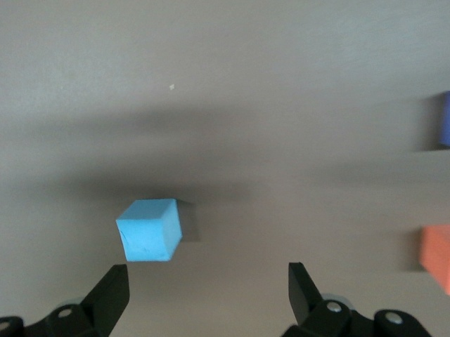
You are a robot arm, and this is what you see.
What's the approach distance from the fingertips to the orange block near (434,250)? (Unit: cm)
Approximately 15.6cm.
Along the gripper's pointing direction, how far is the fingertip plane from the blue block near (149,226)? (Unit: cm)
The blue block near (149,226) is 16.1cm ahead.
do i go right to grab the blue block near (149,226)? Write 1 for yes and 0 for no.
0
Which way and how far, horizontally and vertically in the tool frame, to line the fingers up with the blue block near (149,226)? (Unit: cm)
To line the gripper up with the blue block near (149,226) in its own frame, it should move 8.1cm to the left and 2.7cm down.
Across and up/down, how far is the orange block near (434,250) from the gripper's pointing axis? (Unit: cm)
It's 26.5cm to the right and 5.8cm down in the gripper's frame.
